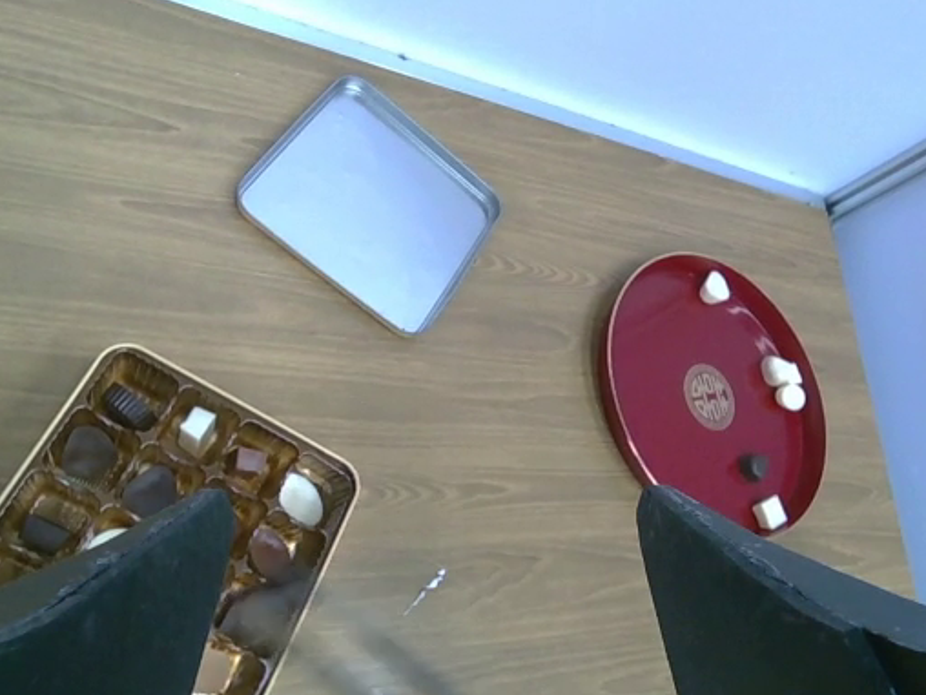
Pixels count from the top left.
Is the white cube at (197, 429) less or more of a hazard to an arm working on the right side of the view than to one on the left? Less.
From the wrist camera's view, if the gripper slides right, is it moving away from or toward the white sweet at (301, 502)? Away from.
